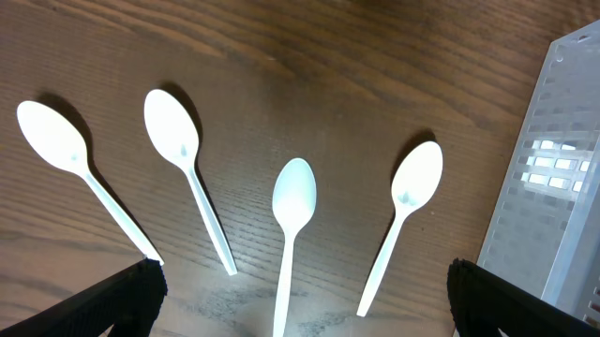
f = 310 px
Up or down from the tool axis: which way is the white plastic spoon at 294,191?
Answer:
It's down in the gripper's frame.
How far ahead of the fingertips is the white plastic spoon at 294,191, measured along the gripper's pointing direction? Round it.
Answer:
Around 0.15 metres forward.
